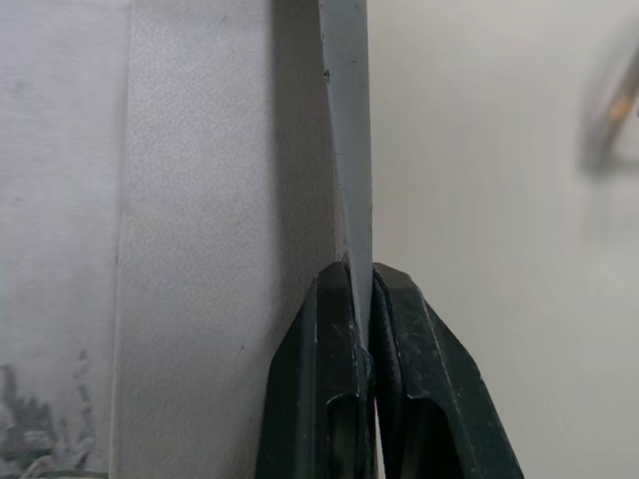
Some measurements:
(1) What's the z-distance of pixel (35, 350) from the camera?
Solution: 9.0 centimeters
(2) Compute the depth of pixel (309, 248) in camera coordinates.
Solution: 9.7 centimeters
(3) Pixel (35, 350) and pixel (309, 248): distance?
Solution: 6.8 centimeters
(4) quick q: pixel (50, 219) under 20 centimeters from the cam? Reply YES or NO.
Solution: YES
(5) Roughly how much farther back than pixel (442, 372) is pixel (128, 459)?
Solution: 2.2 centimeters
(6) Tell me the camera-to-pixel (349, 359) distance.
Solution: 6.3 centimeters
